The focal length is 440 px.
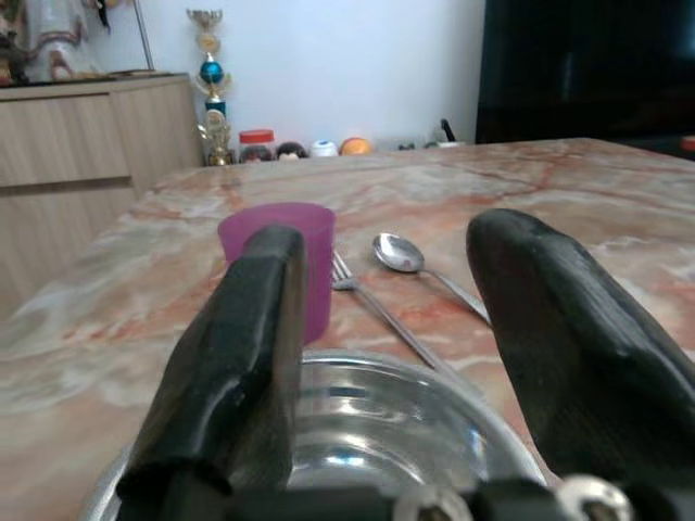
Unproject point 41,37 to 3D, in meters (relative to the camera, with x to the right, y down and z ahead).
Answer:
(-0.678, -0.483, 0.970)

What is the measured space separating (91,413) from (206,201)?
0.42 meters

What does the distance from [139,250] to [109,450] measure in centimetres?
29.0

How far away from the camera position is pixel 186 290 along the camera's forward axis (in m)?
0.37

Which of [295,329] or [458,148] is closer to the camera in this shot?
[295,329]

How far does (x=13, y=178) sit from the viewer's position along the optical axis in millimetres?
820

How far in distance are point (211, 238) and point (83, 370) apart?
0.23m

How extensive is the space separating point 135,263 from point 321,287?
25.6 cm

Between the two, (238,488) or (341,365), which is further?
(341,365)

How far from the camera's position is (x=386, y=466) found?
0.18 m

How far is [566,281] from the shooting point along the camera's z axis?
0.214 ft

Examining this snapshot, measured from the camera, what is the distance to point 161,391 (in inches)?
2.50

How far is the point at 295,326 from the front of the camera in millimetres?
75

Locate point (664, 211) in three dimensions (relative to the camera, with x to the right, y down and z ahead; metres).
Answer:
(0.348, -0.049, 0.481)

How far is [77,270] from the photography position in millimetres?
429

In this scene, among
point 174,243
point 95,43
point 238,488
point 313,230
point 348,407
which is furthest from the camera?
point 95,43

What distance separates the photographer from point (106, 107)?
77.8 centimetres

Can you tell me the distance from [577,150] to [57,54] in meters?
1.11

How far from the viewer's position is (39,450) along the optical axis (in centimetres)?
22.4

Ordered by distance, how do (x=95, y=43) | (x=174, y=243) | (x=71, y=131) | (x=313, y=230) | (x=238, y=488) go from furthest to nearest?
(x=95, y=43) > (x=71, y=131) > (x=174, y=243) > (x=313, y=230) > (x=238, y=488)

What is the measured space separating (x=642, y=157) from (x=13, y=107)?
1073mm

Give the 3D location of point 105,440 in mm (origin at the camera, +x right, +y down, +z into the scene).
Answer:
(-126, 96, 227)

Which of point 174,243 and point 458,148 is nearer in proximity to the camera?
point 174,243
